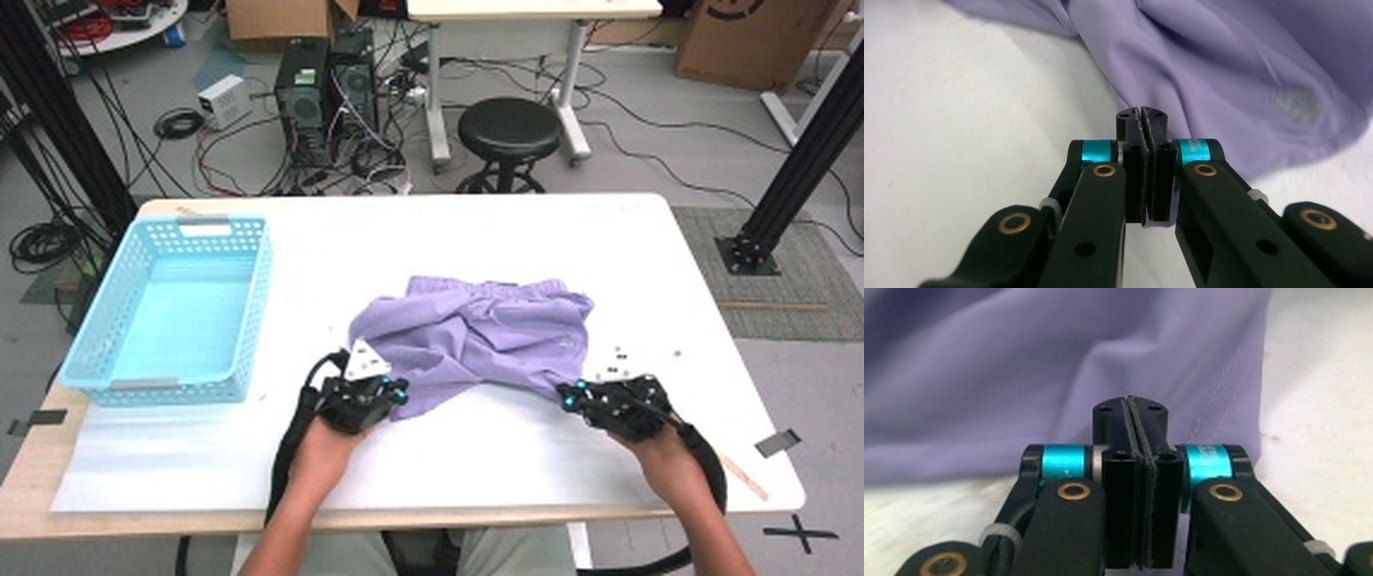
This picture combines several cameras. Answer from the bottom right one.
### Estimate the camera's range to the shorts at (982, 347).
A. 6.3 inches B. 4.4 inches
B

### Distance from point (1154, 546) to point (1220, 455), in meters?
0.024 meters

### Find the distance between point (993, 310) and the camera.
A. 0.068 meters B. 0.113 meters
B

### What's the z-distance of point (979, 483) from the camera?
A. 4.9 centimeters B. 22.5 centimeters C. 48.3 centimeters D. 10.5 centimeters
D

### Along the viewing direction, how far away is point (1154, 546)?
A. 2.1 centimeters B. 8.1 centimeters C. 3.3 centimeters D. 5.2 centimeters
B

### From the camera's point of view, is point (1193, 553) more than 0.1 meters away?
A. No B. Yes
A

